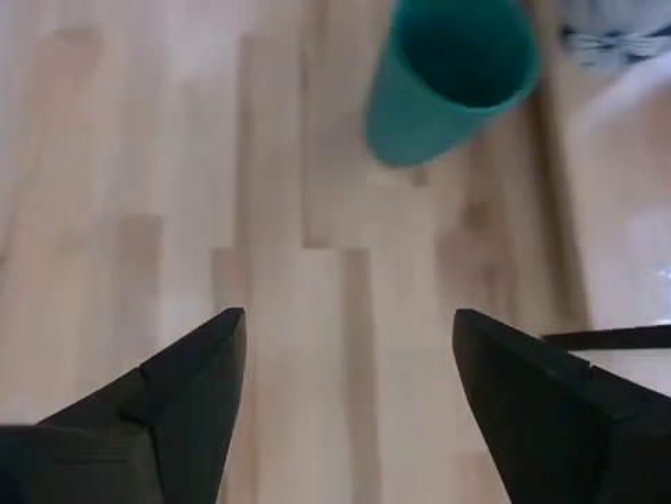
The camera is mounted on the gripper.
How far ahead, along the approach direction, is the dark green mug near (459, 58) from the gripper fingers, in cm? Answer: 20
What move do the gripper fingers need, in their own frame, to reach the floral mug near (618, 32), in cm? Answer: right by 17, up by 8, forward by 21
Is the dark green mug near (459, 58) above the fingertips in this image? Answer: yes
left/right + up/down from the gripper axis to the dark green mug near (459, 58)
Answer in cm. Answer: right by 7, up by 7
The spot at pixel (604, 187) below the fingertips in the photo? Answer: no
